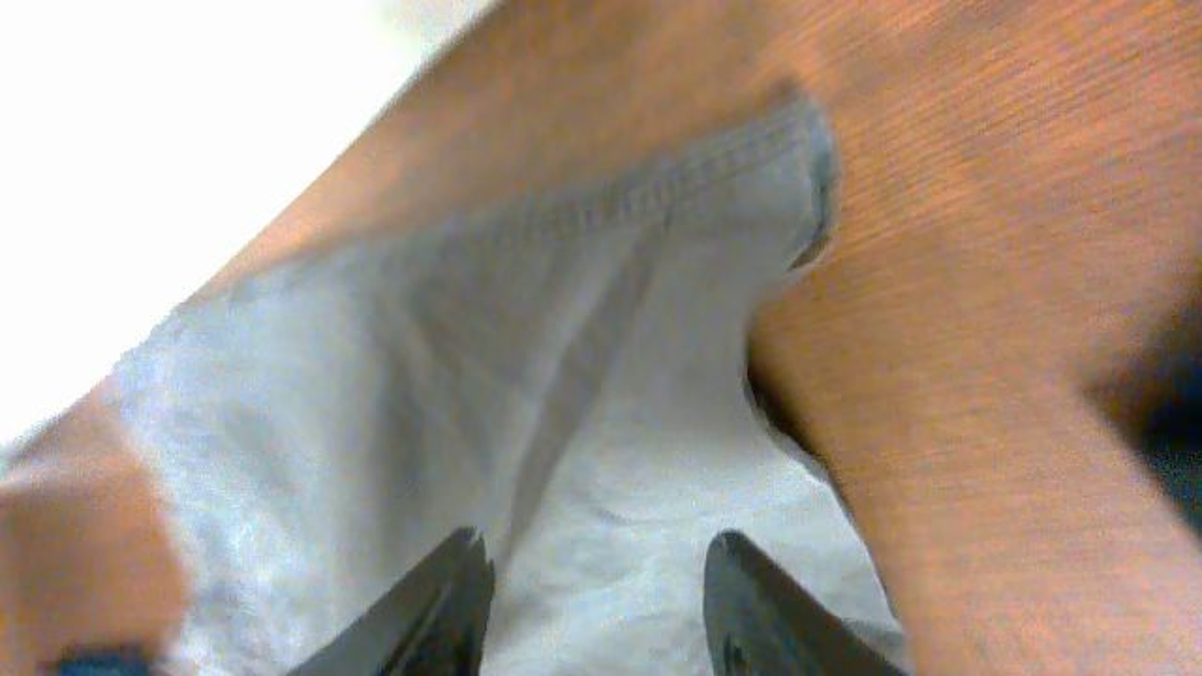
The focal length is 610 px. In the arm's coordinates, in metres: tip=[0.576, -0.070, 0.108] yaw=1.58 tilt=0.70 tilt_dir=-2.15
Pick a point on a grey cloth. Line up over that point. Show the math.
Grey cloth: pixel (566, 378)
Spot straight below the gripper: (804, 433)
Gap right in the image ≈ -0.092 m
Gap up in the image ≈ 0.010 m
Image right, in the arm's axes = (cos(yaw), sin(yaw)) = (cos(1.58), sin(1.58)) = (-0.009, 1.000)
Image up, in the arm's axes = (-sin(yaw), cos(yaw)) = (-1.000, -0.009)
Move = gap right × image right + gap up × image up = -0.092 × (-0.009, 1.000) + 0.010 × (-1.000, -0.009) = (-0.009, -0.092) m
Target = tip + move = (0.576, -0.070) + (-0.009, -0.092) = (0.567, -0.162) m
Distance to move = √((-0.009)² + (-0.092)²) = 0.092 m
Lined up to begin with (within 0.02 m)? 0.092 ≥ 0.02, so no
